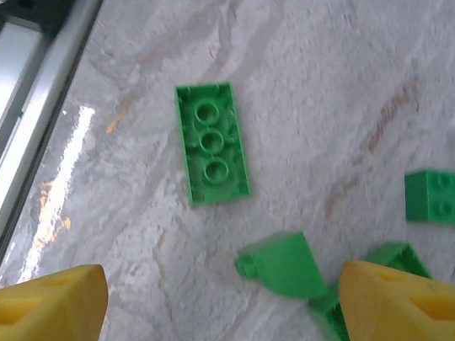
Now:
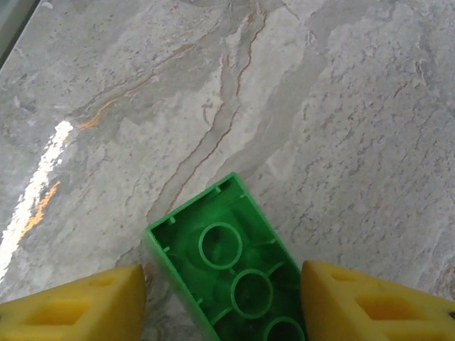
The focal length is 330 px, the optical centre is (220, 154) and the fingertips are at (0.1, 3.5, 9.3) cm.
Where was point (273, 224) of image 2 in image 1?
[256, 112]
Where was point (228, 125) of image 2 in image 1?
[225, 58]
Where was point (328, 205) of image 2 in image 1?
[289, 100]
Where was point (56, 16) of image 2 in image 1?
[118, 2]
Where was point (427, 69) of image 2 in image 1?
[351, 17]
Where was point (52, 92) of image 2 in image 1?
[121, 45]
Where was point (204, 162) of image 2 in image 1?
[213, 79]
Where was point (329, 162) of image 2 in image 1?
[289, 76]
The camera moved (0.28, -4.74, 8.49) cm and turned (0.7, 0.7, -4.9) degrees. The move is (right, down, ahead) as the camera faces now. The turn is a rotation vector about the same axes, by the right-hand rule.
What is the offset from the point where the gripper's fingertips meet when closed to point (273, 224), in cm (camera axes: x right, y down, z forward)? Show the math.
In image 1: (256, 112)
Lens distortion: small
Without the rotation = (256, 112) rotated by (-0.7, -0.7, 4.9) degrees = (255, 119)
Shift in y = 119 − 224 = -105 px
Pixels from centre = 119 − 154 = -35 px
Depth = (focal length × move down − pixels from centre × move ahead) / shift = (330 × (-4.74) − (-35) × 8.49) / (-105) = (-1564.2 − (-297.15)) / (-105) = -1267.05 / (-105) = 12.1 cm
Right of the camera = (x − centre x) × depth / focal length = (273 − 220) × 12.1 / 330 = 1.9 cm
Down from the camera = (y − centre y) × depth / focal length = (224 − 154) × 12.1 / 330 = 2.6 cm
Offset = (right, down, depth) − fingertips = (1.9, 2.6, 12.1) − (0.1, 3.5, 9.3) = (1.8, -0.9, 2.8) cm
Would the fingertips close on that exact spot? no
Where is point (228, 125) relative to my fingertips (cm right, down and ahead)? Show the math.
In image 1: (225, 58)
Lens distortion: small
Without the rotation = (225, 58) rotated by (-0.7, -0.7, 4.9) degrees = (229, 63)
Shift in y = 63 − 125 = -62 px
Pixels from centre = 63 − 154 = -91 px
Depth = (focal length × move down − pixels from centre × move ahead) / shift = (330 × (-4.74) − (-91) × 8.49) / (-62) = (-1564.2 − (-772.59)) / (-62) = -791.61 / (-62) = 12.8 cm
Right of the camera = (x − centre x) × depth / focal length = (228 − 220) × 12.8 / 330 = 0.3 cm
Down from the camera = (y − centre y) × depth / focal length = (125 − 154) × 12.8 / 330 = -1.1 cm
Offset = (right, down, depth) − fingertips = (0.3, -1.1, 12.8) − (0.1, 3.5, 9.3) = (0.2, -4.6, 3.5) cm
Would the fingertips close on that exact spot? no
